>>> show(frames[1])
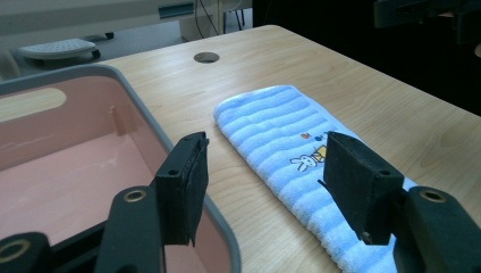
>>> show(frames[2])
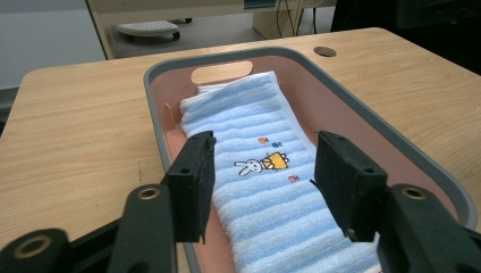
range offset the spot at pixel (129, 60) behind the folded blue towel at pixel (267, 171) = 8 inches
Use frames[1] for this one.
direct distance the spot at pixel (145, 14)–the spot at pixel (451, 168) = 57 inches
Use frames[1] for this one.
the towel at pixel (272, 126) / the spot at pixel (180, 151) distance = 9 inches
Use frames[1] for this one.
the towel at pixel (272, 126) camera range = 12 inches
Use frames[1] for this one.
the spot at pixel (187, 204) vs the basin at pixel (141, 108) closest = The spot at pixel (187, 204)
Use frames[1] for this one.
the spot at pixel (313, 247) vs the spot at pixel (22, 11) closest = The spot at pixel (313, 247)
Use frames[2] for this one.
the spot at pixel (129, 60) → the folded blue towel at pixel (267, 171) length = 14 inches
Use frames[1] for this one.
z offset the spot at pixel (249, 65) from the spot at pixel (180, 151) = 15 inches
